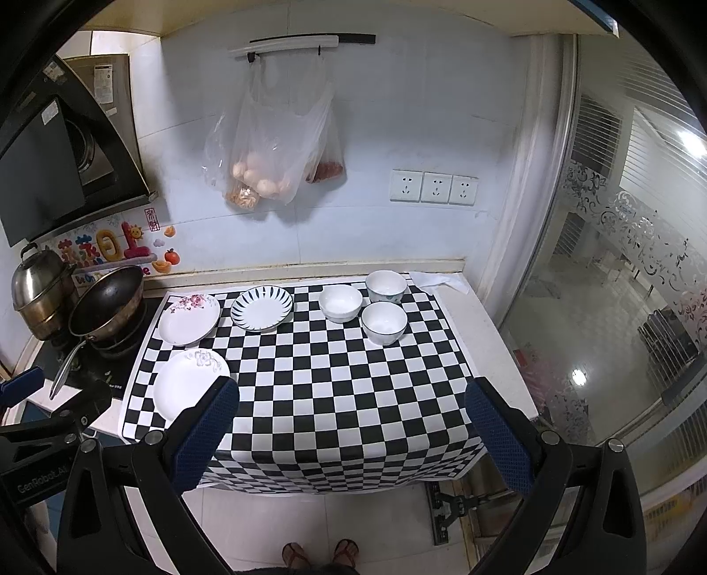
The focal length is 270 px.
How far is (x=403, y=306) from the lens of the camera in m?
0.78

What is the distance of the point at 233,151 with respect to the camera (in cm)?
53.6

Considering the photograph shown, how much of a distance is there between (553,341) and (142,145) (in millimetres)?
1279

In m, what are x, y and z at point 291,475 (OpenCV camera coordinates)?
(-0.132, 0.384, 0.500)

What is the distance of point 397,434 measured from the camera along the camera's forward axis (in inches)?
19.34

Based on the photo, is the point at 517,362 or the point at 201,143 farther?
the point at 517,362

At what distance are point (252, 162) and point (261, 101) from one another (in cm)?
15.5

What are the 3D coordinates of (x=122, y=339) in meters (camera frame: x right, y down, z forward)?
(-0.648, 0.108, 0.561)

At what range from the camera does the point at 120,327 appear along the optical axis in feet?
1.77

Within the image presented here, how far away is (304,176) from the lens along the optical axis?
59.5 centimetres

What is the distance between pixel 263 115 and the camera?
19.29 inches

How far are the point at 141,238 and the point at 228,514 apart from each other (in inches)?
47.38

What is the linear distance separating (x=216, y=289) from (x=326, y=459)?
64.2cm

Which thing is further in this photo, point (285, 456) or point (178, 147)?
point (178, 147)

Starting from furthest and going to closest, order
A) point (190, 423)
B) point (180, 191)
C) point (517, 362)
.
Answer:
point (517, 362), point (180, 191), point (190, 423)

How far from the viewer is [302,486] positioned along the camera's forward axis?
1.947 feet

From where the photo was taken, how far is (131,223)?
65.2 centimetres
